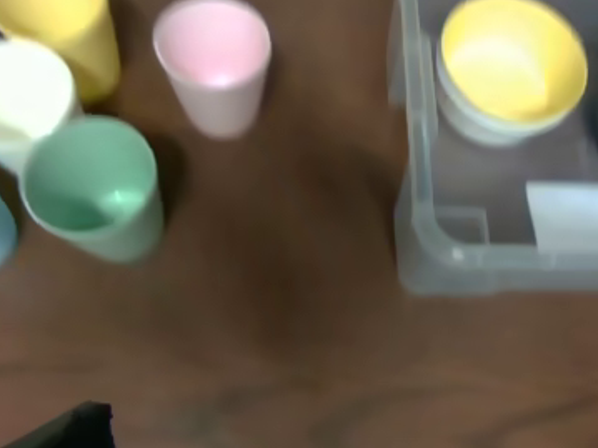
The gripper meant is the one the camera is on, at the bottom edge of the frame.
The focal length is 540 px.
Aligning the TCP with the pink cup at pixel (212,32) requires a shift to the left.
The left/right gap between the gripper fingers and the green cup at pixel (89,174) measures 0.19 meters left.
The approach depth from the fingertips to the green cup at pixel (89,174) is about 0.28 meters.
The along-axis distance from the fingertips to the pink cup at pixel (212,32) works out to 0.35 meters.
